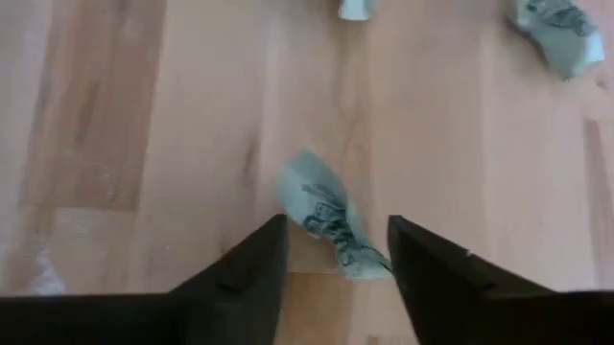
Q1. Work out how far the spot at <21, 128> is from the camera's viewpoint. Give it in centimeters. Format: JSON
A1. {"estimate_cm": 11.9}

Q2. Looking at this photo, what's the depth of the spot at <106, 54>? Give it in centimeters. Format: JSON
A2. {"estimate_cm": 12.6}

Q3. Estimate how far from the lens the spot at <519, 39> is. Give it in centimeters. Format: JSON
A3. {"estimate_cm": 13.6}

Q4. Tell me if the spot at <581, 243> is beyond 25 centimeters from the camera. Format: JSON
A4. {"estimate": false}

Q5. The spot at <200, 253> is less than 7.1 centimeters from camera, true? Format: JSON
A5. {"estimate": false}

